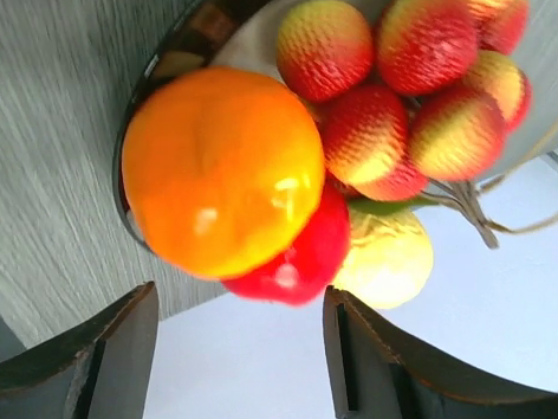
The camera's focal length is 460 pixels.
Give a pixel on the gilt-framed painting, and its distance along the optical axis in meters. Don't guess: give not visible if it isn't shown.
not visible
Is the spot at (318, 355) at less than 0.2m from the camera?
No
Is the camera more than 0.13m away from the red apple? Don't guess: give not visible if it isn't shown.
Yes
